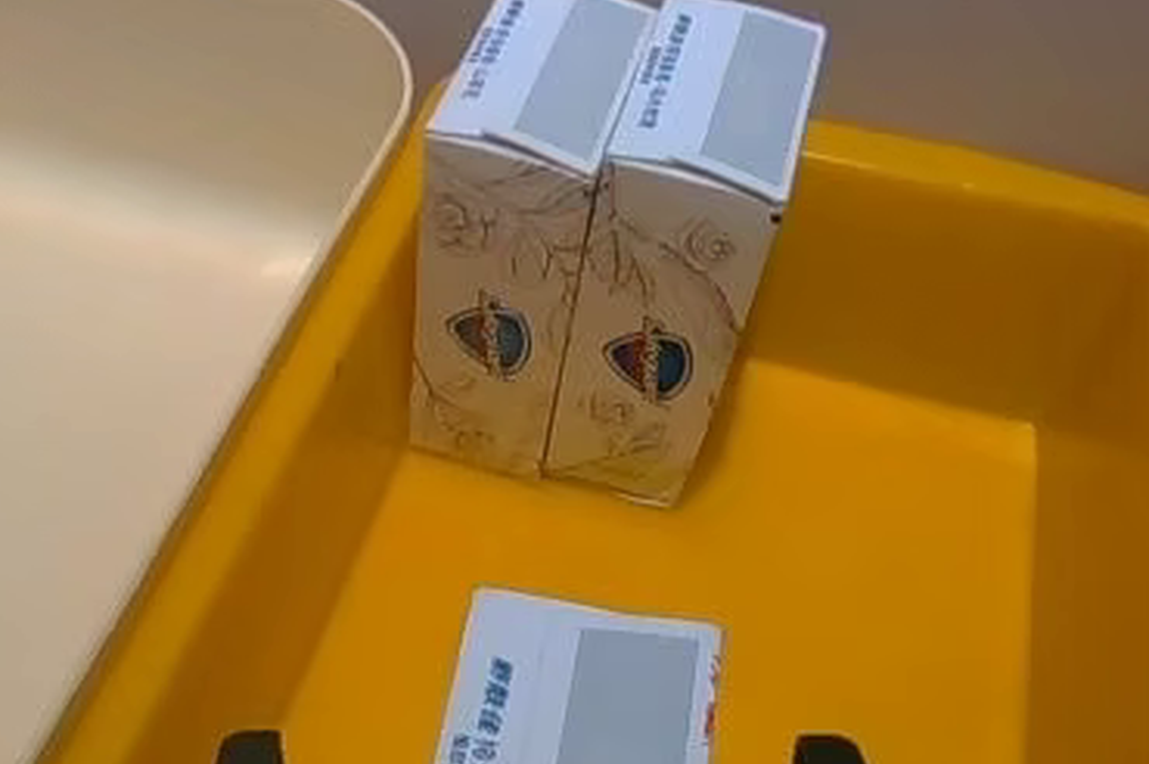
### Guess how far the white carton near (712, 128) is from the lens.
That's 232 millimeters.

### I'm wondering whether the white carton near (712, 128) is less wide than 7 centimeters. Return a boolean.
true

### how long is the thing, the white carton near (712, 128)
112 millimeters end to end.

